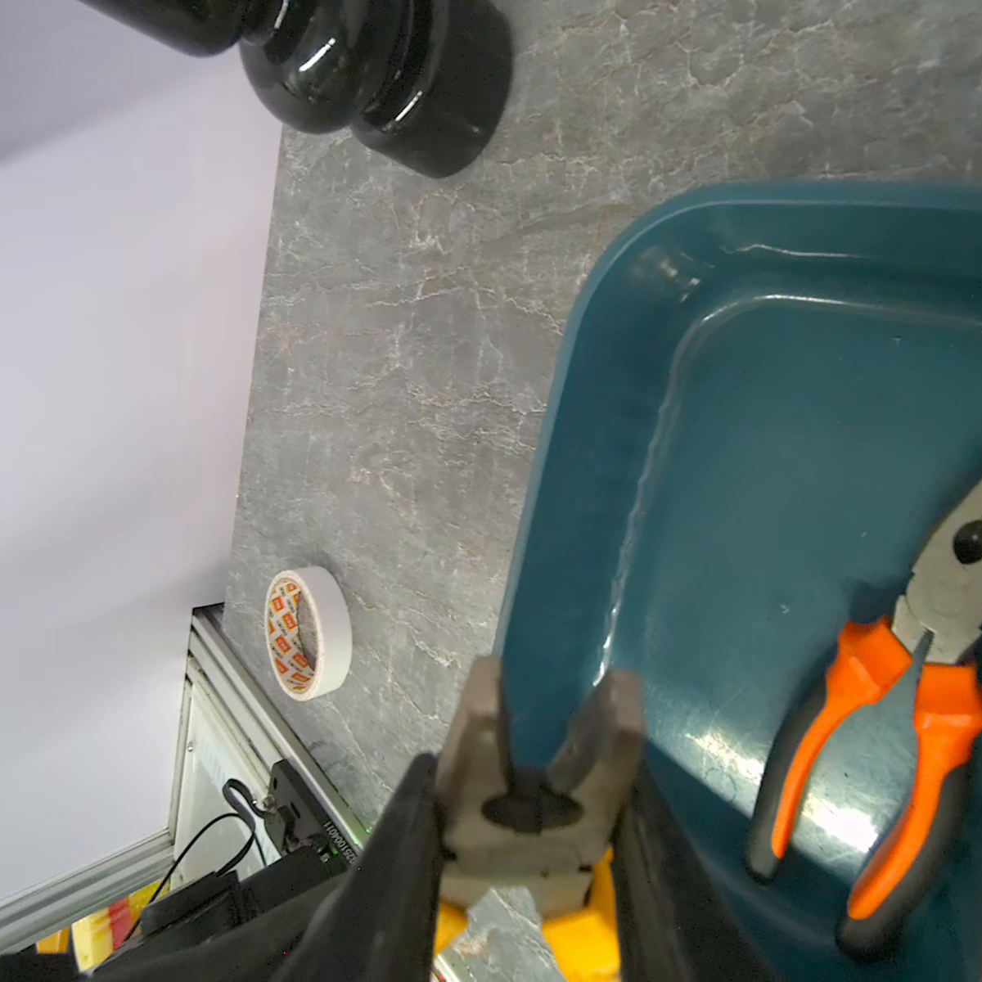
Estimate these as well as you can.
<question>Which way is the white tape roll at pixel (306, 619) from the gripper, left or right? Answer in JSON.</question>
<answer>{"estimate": "left"}</answer>
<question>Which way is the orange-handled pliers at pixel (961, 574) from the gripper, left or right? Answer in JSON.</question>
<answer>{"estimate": "right"}</answer>
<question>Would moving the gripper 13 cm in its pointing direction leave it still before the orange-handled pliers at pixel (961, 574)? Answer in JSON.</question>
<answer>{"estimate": false}</answer>
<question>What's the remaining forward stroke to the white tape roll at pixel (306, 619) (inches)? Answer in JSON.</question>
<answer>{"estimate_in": 10.3}</answer>
